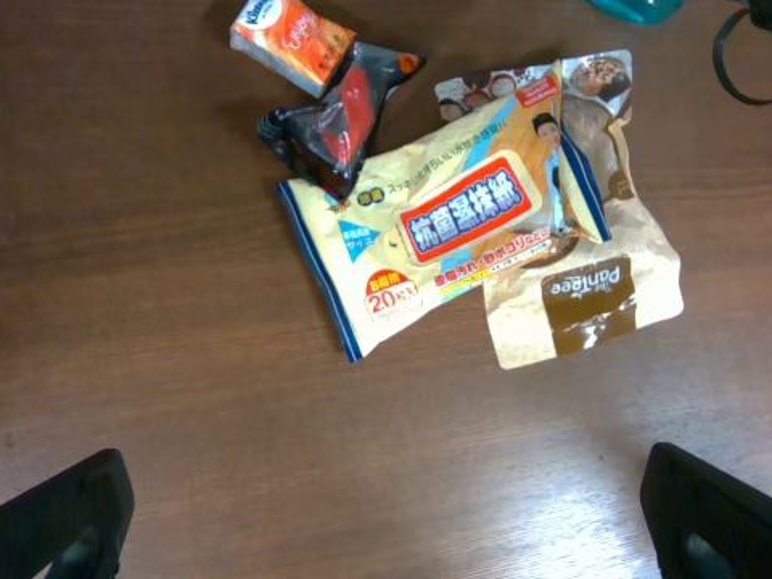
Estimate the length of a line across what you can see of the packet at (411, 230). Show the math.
True size ~ 18.5 cm
Opposite edges: (316, 273), (566, 163)
Size in the image = sqrt((566 - 316)**2 + (273 - 163)**2) = 273 px
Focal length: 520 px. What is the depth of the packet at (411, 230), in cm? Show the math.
Depth = focal length * true size / size in the image = 520 * 18.5 / 273 = 35.2 cm
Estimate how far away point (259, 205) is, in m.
0.377
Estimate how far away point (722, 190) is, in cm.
46.1
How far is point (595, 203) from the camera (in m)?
0.358
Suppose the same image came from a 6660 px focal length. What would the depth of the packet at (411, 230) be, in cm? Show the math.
Depth = focal length * true size / size in the image = 6660 * 18.5 / 273 = 451.3 cm
